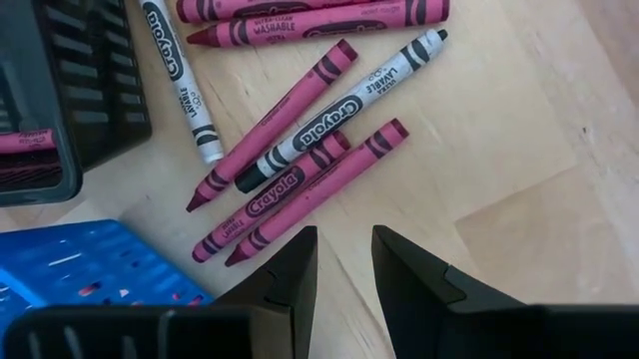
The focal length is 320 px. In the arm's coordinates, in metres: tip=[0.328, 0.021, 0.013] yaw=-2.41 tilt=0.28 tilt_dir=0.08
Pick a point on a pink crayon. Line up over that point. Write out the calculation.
Pink crayon: at (386, 139)
Going straight down, the gripper lands at: (356, 221)
Gap right in the picture ~ 0.010 m
Gap up in the picture ~ 0.032 m
Picture right, in the arm's axes = (cos(yaw), sin(yaw)) = (cos(-2.41), sin(-2.41)) = (-0.744, -0.668)
Picture up, in the arm's axes = (-sin(yaw), cos(yaw)) = (0.668, -0.744)
Move = gap right * picture right + gap up * picture up = 0.010 * (-0.744, -0.668) + 0.032 * (0.668, -0.744) = (0.014, -0.030) m
Goal = tip + move = (0.328, 0.021) + (0.014, -0.030) = (0.342, -0.009) m
Distance to move = sqrt(0.014**2 + (-0.030)**2) = 0.033 m
Lined up to begin with (within 0.02 m)? 0.033 >= 0.02, so no
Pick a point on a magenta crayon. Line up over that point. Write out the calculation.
Magenta crayon: at (322, 156)
Going straight down, the gripper lands at: (356, 221)
Gap right in the picture ~ -0.012 m
Gap up in the picture ~ 0.026 m
Picture right, in the arm's axes = (cos(yaw), sin(yaw)) = (cos(-2.41), sin(-2.41)) = (-0.744, -0.668)
Picture up, in the arm's axes = (-sin(yaw), cos(yaw)) = (0.668, -0.744)
Move = gap right * picture right + gap up * picture up = -0.012 * (-0.744, -0.668) + 0.026 * (0.668, -0.744) = (0.026, -0.011) m
Goal = tip + move = (0.328, 0.021) + (0.026, -0.011) = (0.354, 0.010) m
Distance to move = sqrt(0.026**2 + (-0.011)**2) = 0.028 m
Lined up to begin with (within 0.02 m)? 0.028 >= 0.02, so no
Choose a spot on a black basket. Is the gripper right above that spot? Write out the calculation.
Black basket: at (72, 94)
Going straight down, the gripper lands at: (356, 221)
Gap right in the picture ~ -0.075 m
Gap up in the picture ~ 0.046 m
Picture right, in the arm's axes = (cos(yaw), sin(yaw)) = (cos(-2.41), sin(-2.41)) = (-0.744, -0.668)
Picture up, in the arm's axes = (-sin(yaw), cos(yaw)) = (0.668, -0.744)
Move = gap right * picture right + gap up * picture up = -0.075 * (-0.744, -0.668) + 0.046 * (0.668, -0.744) = (0.087, 0.016) m
Goal = tip + move = (0.328, 0.021) + (0.087, 0.016) = (0.415, 0.037) m
Distance to move = sqrt(0.087**2 + 0.016**2) = 0.088 m
Lined up (within 0.02 m)? 0.088 >= 0.02, so no
